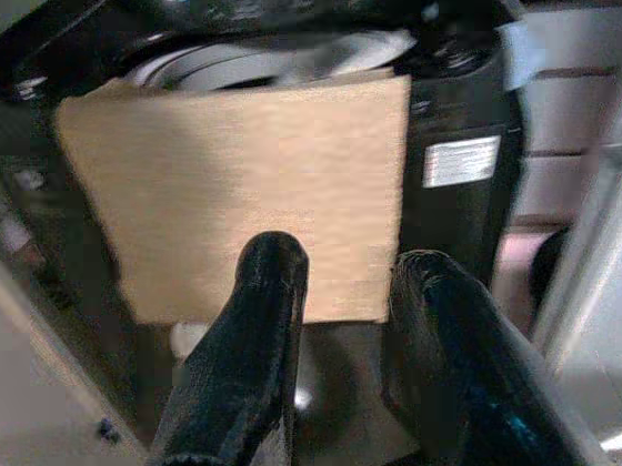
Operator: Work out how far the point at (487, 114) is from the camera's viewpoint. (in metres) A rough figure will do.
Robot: 0.40 m
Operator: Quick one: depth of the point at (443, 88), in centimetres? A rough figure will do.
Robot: 39 cm
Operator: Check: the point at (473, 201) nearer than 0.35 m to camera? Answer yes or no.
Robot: no
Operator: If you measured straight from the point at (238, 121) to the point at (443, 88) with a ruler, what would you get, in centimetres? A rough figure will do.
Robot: 19 cm
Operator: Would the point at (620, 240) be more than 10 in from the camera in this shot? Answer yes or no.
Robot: yes
